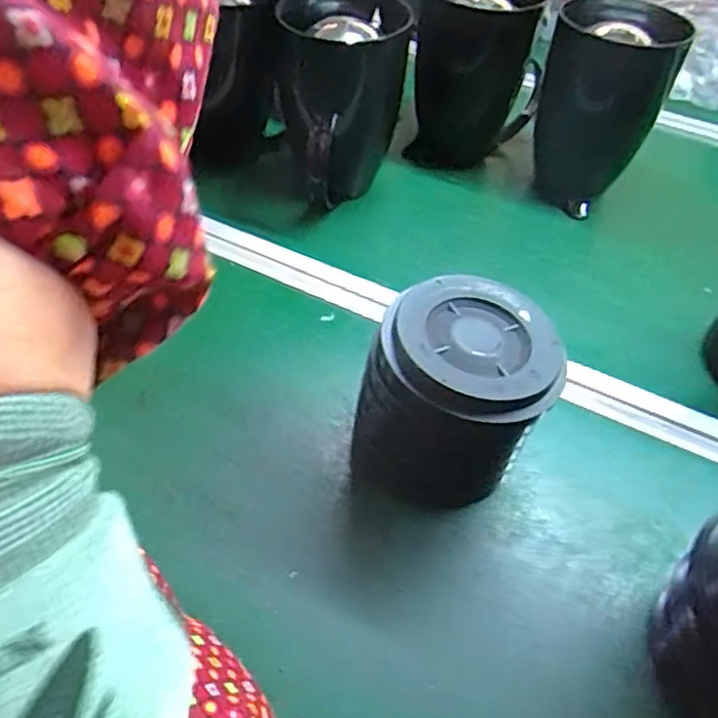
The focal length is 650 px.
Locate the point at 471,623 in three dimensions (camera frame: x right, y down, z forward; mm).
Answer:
(73, 173, 428)

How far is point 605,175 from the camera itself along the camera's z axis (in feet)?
2.46

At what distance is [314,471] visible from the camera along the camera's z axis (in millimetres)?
488

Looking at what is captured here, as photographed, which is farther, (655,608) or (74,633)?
(655,608)

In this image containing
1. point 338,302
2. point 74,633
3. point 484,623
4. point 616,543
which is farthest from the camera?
point 338,302

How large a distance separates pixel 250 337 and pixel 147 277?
16.25 inches

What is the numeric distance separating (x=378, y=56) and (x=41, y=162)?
54.2 cm

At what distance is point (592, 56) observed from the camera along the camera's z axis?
2.265ft

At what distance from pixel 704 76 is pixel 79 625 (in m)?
1.10

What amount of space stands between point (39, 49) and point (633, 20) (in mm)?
708

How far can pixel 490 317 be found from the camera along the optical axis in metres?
0.45

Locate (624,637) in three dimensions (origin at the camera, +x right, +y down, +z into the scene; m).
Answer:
(0.173, 0.181, 0.428)

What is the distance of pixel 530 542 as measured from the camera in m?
0.47

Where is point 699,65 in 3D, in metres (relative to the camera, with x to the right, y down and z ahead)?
(0.485, -0.418, 0.944)

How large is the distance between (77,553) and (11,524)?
14mm

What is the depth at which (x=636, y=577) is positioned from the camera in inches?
17.82

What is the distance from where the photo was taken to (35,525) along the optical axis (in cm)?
11.9

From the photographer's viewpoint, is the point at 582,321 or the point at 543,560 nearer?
the point at 543,560

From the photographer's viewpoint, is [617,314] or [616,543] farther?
[617,314]

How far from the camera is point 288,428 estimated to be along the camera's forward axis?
512mm

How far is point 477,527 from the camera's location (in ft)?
1.54

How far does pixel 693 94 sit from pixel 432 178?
0.43 metres

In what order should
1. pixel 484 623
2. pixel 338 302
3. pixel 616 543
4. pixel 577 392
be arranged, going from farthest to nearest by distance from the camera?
pixel 338 302, pixel 577 392, pixel 616 543, pixel 484 623
